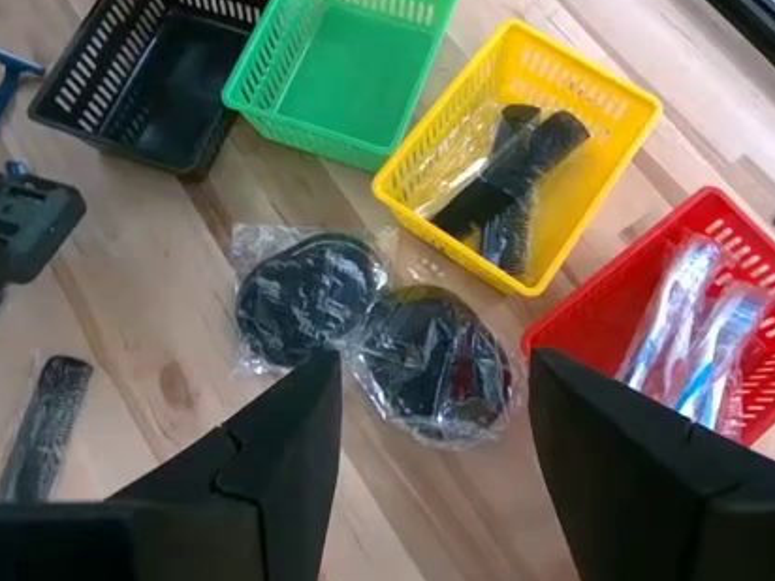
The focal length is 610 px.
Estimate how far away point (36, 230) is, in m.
0.29
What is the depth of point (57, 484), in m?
0.35
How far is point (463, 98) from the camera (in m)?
0.39
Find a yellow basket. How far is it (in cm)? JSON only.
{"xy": [531, 70], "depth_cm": 40.2}
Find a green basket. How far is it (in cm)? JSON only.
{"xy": [326, 83], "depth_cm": 43.8}
